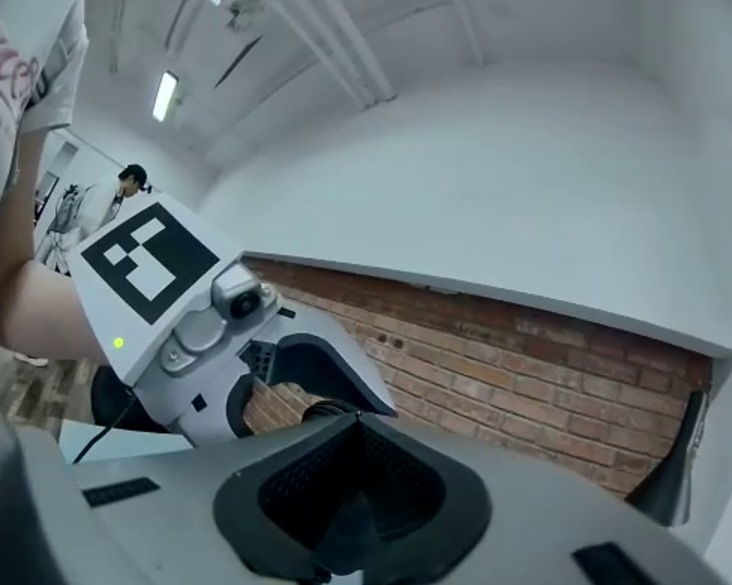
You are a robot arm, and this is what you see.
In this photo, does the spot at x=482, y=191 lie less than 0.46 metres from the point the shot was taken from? no
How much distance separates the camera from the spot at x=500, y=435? 0.515 metres
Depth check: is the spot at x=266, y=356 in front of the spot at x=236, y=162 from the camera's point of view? yes
